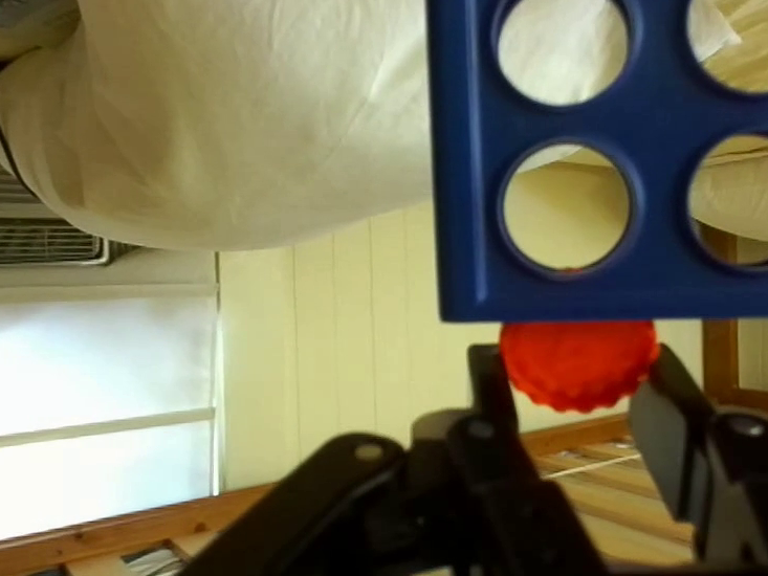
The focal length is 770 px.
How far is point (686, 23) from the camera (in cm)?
14.0
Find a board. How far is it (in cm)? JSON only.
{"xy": [658, 112], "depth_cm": 14.3}
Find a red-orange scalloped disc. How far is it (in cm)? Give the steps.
Location: (578, 367)
Edges: (506, 369), (652, 366)
Span in pixels = sqrt((652 - 506)^2 + (369 - 366)^2) = 146 px
Actual span ≈ 3.0 cm
Depth = focal length * actual span / span in pixels = 770 * 3.0 / 146 = 15.8 cm
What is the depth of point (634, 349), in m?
0.16
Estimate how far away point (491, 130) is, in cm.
14.5
